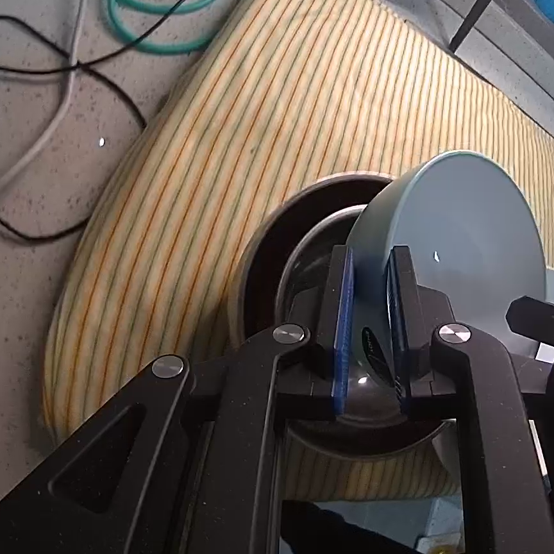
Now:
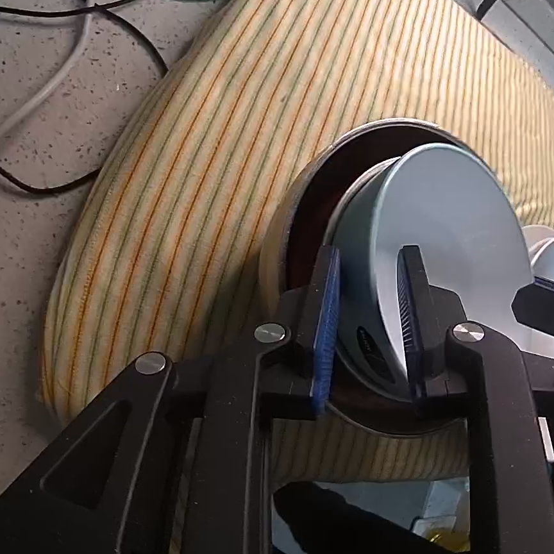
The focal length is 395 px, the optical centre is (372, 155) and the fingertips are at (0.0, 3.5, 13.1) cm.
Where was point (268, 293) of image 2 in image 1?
[234, 335]
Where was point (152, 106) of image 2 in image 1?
[133, 160]
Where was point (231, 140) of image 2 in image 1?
[205, 191]
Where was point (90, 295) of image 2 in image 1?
[84, 332]
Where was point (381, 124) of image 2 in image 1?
[338, 177]
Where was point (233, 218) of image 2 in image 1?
[208, 264]
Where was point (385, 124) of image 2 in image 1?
[342, 177]
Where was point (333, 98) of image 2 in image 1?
[300, 146]
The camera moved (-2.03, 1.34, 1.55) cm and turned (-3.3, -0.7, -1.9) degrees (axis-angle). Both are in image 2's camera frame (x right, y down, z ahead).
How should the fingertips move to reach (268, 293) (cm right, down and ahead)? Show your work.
Same point in image 1: (234, 335)
Lens distortion: too large to triangulate
Estimated depth ≈ 13.2 cm
Right of the camera ≈ -3.7 cm
Down from the camera ≈ 4.9 cm
Offset = (right, down, depth) − fingertips = (-3.7, 4.9, 13.2) − (0.0, 3.5, 13.1) = (-3.7, 1.4, 0.1) cm
If I closed now, would that point be between the fingertips? maybe
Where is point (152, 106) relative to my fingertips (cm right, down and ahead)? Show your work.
Same point in image 1: (133, 160)
Lens distortion: too large to triangulate
Estimated depth ≈ 18.5 cm
Right of the camera ≈ -11.7 cm
Down from the camera ≈ -2.6 cm
Offset = (right, down, depth) − fingertips = (-11.7, -2.6, 18.5) − (0.0, 3.5, 13.1) = (-11.7, -6.1, 5.4) cm
If I closed now, would that point be between the fingertips? no
